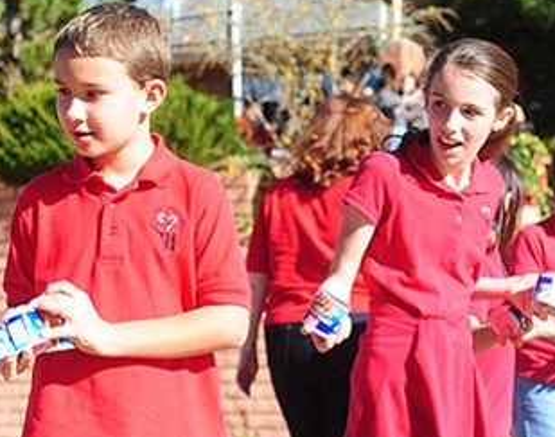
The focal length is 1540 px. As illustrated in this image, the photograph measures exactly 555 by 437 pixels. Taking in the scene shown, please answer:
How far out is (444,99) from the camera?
440cm

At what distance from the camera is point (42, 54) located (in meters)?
21.2

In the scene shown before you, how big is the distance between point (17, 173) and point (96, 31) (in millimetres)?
9486

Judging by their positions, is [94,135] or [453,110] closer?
[94,135]

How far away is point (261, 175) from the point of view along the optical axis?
12.2m

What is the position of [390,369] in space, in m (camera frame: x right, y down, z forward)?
(0.32, 0.42, 4.30)

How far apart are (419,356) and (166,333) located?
1023 millimetres

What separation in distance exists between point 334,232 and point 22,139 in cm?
687

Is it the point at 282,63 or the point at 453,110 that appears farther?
the point at 282,63

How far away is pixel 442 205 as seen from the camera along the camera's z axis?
4427mm

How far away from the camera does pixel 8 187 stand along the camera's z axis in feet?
41.8

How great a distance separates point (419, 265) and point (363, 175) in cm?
31

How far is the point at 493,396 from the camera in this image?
490 centimetres

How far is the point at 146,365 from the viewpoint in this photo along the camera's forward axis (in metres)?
3.54

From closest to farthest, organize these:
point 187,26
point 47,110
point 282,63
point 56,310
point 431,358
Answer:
point 56,310
point 431,358
point 47,110
point 282,63
point 187,26

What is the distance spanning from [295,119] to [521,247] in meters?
9.64

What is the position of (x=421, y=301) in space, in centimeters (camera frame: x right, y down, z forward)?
(40, 23, 433)

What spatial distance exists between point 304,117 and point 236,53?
11.4 feet

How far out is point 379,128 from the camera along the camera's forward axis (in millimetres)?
6446

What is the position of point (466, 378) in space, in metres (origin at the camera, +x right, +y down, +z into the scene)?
(0.54, 0.45, 4.36)

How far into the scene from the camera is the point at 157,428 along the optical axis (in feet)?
11.5

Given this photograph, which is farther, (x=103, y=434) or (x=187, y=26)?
(x=187, y=26)

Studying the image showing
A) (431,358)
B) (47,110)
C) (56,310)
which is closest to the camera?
(56,310)
